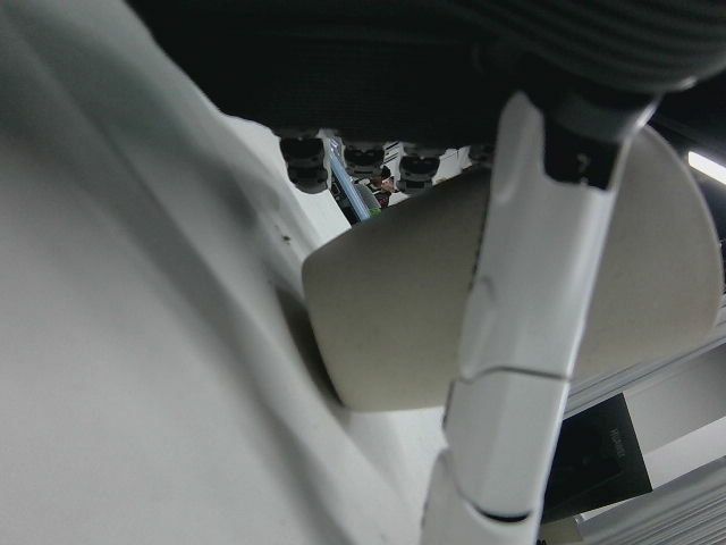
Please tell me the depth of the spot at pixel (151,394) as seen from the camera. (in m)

0.073 metres

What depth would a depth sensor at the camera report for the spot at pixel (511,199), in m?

0.078 metres

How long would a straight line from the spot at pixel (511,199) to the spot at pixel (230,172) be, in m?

0.129 metres

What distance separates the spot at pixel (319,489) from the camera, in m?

0.115 metres

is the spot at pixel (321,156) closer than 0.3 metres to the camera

yes

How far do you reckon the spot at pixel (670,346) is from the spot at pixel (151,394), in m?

0.121 metres

